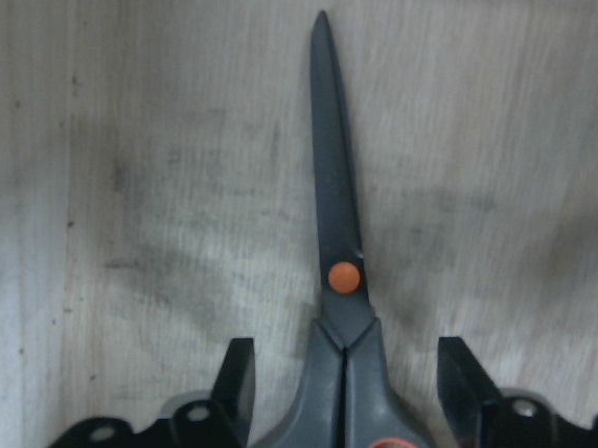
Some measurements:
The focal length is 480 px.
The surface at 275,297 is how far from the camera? About 0.157 m from the camera.
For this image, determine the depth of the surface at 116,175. About 0.149 m from the camera.
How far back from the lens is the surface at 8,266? 0.133 m or so.
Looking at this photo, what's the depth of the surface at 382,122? That's 0.144 m.
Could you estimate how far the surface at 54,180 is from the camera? About 0.143 m.
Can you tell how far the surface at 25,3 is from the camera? That's 0.126 m.
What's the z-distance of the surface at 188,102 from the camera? The camera is 0.145 m from the surface at 188,102.
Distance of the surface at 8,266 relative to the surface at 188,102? I'd say 0.067 m.
